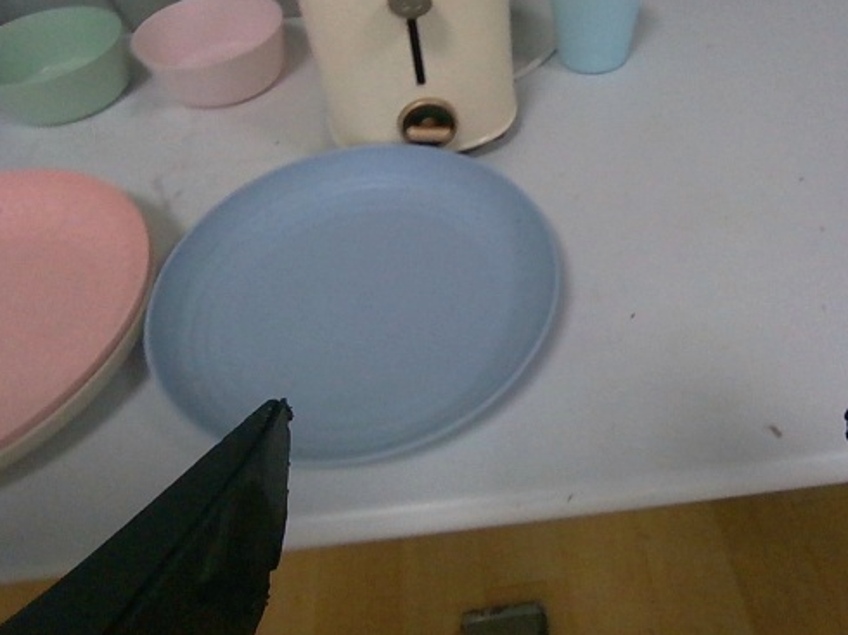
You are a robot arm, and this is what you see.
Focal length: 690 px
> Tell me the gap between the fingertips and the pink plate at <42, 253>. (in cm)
about 44.7 cm
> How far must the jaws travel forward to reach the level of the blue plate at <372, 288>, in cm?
about 26.6 cm
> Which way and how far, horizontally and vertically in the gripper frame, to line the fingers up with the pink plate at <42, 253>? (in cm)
left: 29.4 cm, then down: 15.2 cm
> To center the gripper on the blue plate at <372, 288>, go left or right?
left
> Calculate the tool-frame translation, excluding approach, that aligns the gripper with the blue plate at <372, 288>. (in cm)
left: 7.6 cm, then down: 15.5 cm
